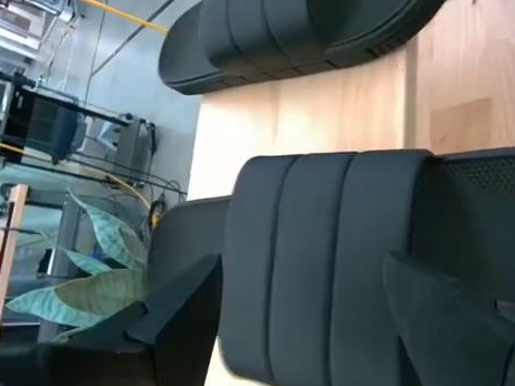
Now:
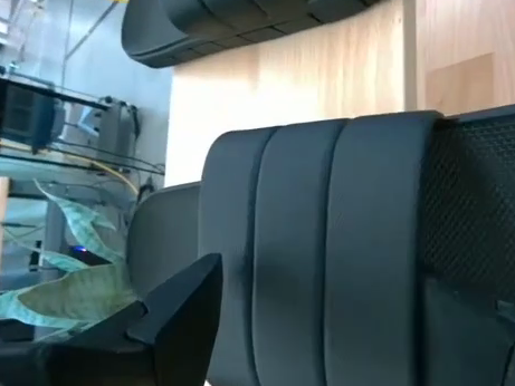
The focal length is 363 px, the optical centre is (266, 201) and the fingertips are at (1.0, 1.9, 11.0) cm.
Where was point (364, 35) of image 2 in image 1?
[373, 81]
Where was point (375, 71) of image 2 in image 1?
[381, 113]
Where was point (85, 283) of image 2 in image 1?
[109, 284]
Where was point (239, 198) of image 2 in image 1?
[264, 212]
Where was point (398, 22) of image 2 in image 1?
[401, 72]
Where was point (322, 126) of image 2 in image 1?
[335, 157]
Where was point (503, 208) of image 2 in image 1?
[483, 231]
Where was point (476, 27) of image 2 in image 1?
[477, 74]
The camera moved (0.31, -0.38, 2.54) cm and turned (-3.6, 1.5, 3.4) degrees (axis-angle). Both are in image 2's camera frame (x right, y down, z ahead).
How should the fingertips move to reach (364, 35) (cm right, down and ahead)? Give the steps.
Match in image 1: (373, 81)
Lens distortion: small
With the camera's turn undone = (373, 81) rotated by (3.6, -1.5, -3.4) degrees = (357, 50)
Disparity in y = 50 − 35 = 15 px
Pixels from centre = 50 − 201 = -151 px
Depth = (focal length × move down − pixels from centre × move ahead) / disparity = (363 × (-0.38) − (-151) × 2.54) / 15 = (-137.94 − (-383.54)) / 15 = 245.6 / 15 = 16.4 cm
Right of the camera = (x − centre x) × depth / focal length = (364 − 266) × 16.4 / 363 = 4.4 cm
Down from the camera = (y − centre y) × depth / focal length = (35 − 201) × 16.4 / 363 = -7.5 cm
Offset = (right, down, depth) − fingertips = (4.4, -7.5, 16.4) − (1.0, 1.9, 11.0) = (3.4, -9.4, 5.4) cm
Between the fingers? no
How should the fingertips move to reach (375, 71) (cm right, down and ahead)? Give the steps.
Match in image 1: (381, 113)
Lens distortion: small, but there's too little parallax to triangulate reliably
Depth ≈ 14.8 cm
Right of the camera = (x − centre x) × depth / focal length = (375 − 266) × 14.8 / 363 = 4.4 cm
Down from the camera = (y − centre y) × depth / focal length = (71 − 201) × 14.8 / 363 = -5.3 cm
Offset = (right, down, depth) − fingertips = (4.4, -5.3, 14.8) − (1.0, 1.9, 11.0) = (3.4, -7.2, 3.8) cm
Between the fingers? no
